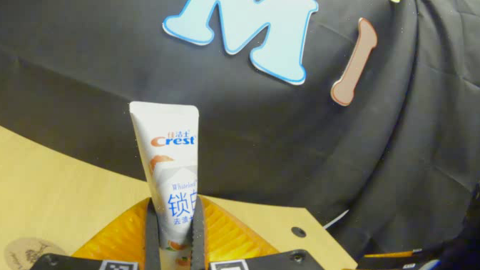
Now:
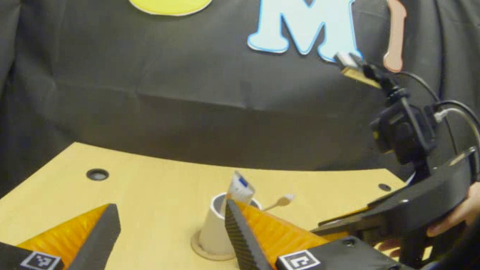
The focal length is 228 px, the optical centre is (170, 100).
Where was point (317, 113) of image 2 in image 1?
[228, 128]
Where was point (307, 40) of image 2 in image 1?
[239, 38]
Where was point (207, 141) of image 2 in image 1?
[82, 131]
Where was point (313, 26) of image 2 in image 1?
[253, 25]
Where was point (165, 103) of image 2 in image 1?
[47, 76]
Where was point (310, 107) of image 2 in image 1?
[221, 119]
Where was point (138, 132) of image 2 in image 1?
[13, 104]
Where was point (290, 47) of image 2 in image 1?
[215, 41]
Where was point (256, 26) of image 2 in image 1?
[180, 9]
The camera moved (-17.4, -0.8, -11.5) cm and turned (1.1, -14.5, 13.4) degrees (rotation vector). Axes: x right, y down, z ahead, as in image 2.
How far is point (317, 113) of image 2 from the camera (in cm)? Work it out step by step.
In image 1: (228, 128)
Lens distortion: too large to triangulate
Depth ~ 65.3 cm
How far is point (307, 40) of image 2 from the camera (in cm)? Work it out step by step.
In image 1: (239, 38)
Lens distortion: too large to triangulate
Depth ~ 63.7 cm
